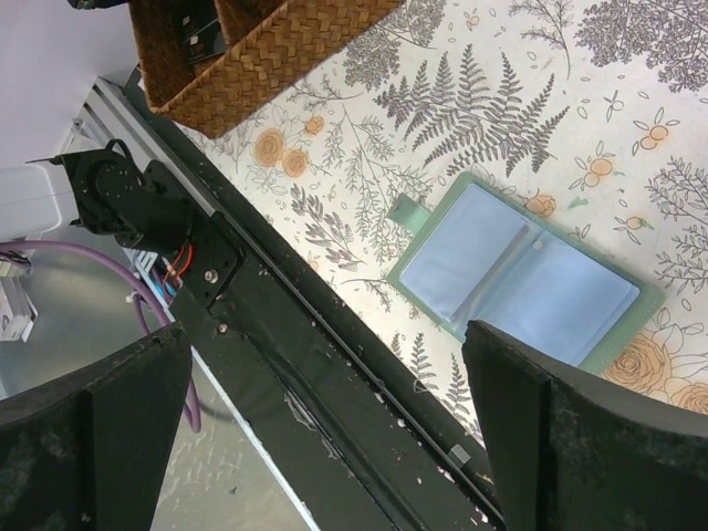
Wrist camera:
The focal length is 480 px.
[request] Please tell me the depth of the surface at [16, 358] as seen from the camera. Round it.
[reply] about 0.69 m
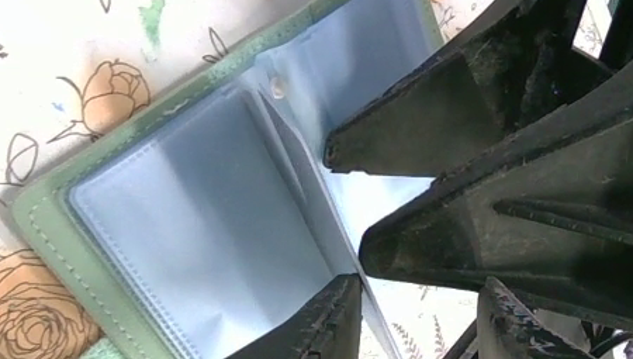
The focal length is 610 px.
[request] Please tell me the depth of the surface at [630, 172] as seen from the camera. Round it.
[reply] about 0.13 m
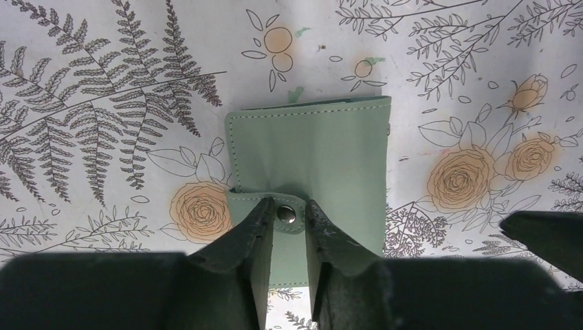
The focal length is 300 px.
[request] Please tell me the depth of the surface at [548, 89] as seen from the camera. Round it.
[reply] about 0.15 m
